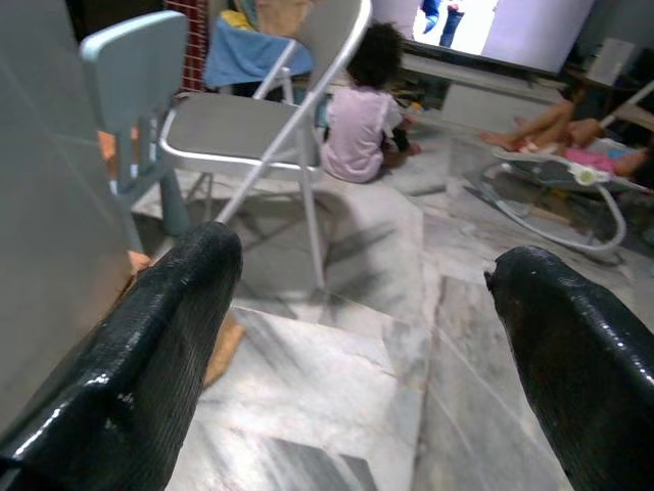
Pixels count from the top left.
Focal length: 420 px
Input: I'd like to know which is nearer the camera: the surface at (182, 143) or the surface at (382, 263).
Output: surface at (182, 143)
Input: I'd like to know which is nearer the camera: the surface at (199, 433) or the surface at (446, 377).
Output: surface at (199, 433)
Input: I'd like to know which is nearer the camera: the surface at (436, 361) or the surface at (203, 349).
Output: surface at (203, 349)
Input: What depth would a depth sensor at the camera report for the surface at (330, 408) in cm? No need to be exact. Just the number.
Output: 90
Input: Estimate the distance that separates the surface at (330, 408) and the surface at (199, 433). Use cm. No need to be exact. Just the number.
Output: 27
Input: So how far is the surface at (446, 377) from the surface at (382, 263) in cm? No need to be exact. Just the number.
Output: 39
